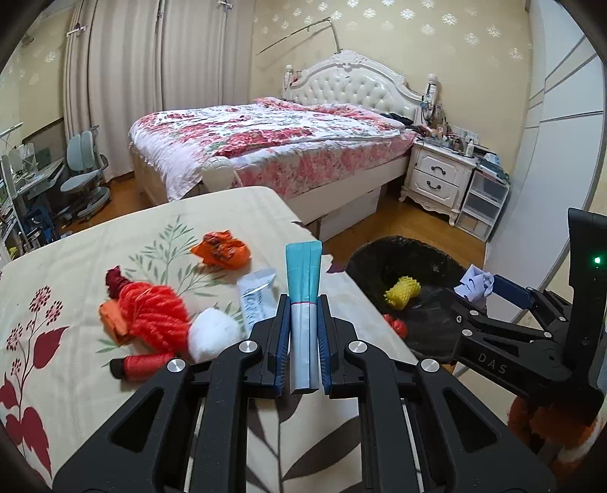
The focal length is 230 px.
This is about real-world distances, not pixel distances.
Q1. Can you measure the spot at (221, 88) to the spot at (238, 77)?
A1. 30.7 centimeters

Q2. So how far away from us is the spot at (222, 160) in this picture?
A2. 55.8 centimeters

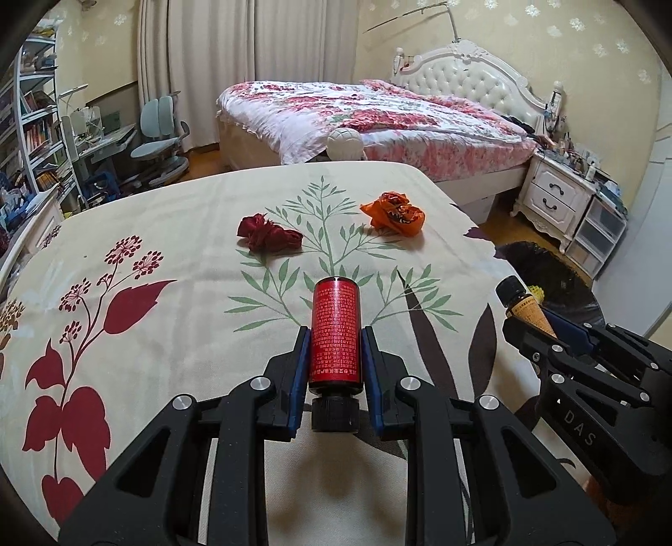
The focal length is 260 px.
Q3. Can you measure the spot at (410, 72) to the spot at (330, 420)?
A3. 312.8 centimeters

Q4. So how far away from us is the spot at (229, 406) in this picture?
A4. 6.4 centimeters

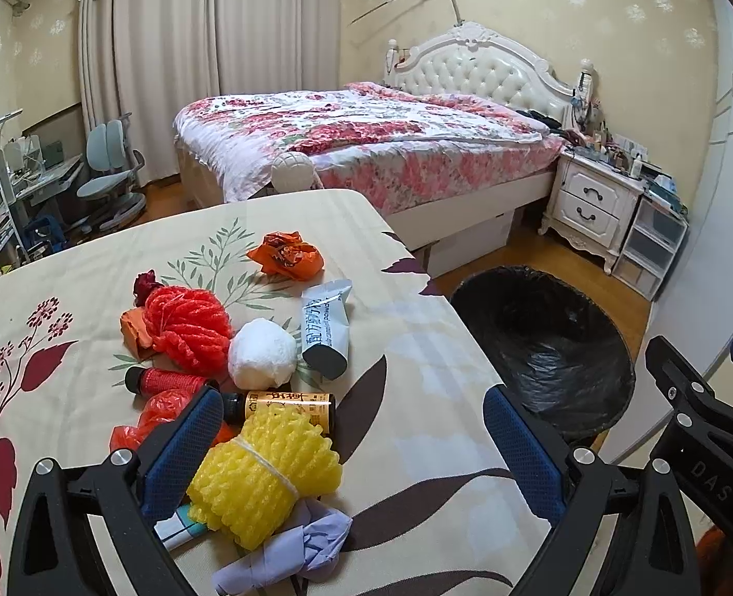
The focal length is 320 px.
Q5. Can you measure the spot at (216, 360) to the spot at (392, 100)?
A5. 196.4 centimeters

Q6. So how far away from us is the spot at (579, 83) in this picture?
A6. 133.2 centimeters

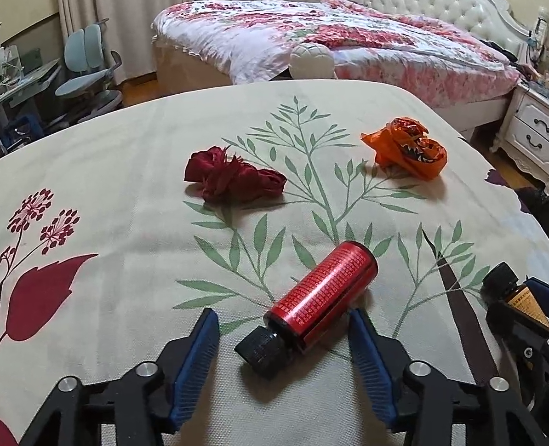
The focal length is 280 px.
Q7. Can you measure the spot at (357, 434) to the spot at (109, 257)?
A7. 15.7 centimeters

Q8. So how far away from us is the spot at (304, 6) in this picture?
A8. 171.1 centimeters

